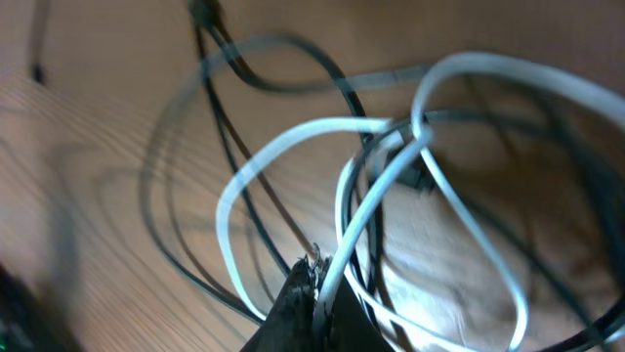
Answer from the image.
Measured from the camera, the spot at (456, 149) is 14.4cm away.
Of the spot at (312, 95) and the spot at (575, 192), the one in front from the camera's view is the spot at (575, 192).
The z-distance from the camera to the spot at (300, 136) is 18.6cm.
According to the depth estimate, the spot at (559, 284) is 12.4cm from the camera.
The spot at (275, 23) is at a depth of 19.8cm.
